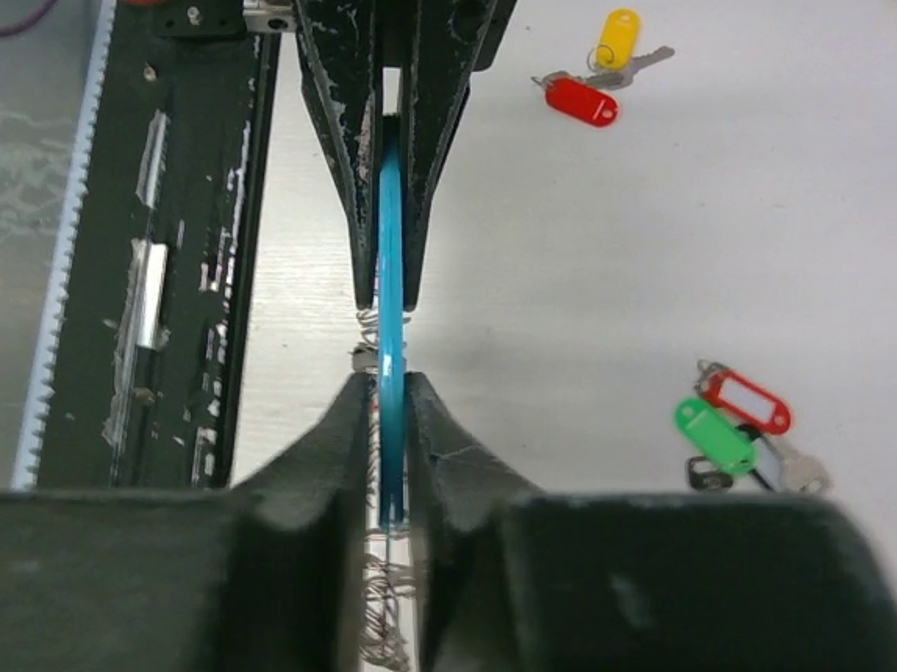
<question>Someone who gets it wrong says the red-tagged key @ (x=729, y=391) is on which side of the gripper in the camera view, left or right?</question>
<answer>left</answer>
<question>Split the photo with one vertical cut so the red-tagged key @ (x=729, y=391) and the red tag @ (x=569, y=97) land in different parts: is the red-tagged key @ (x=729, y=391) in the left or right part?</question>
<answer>right</answer>
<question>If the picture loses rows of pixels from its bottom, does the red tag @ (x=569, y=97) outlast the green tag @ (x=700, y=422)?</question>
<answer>yes</answer>
